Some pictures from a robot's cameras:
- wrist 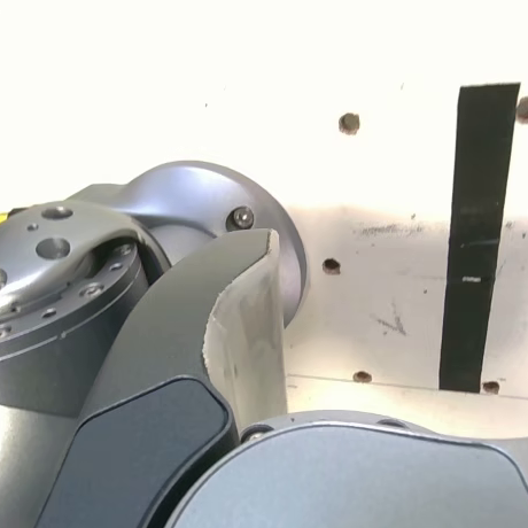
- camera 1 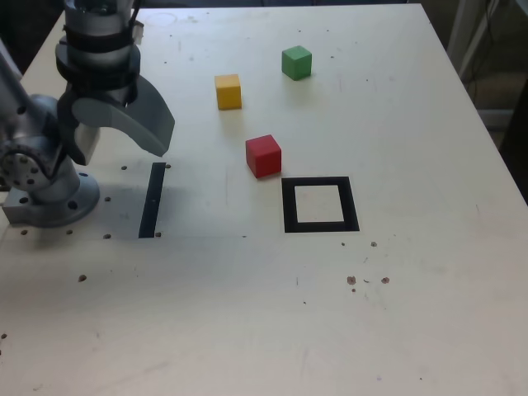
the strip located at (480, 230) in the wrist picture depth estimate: 7.5 in
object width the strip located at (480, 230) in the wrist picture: 0.8 in
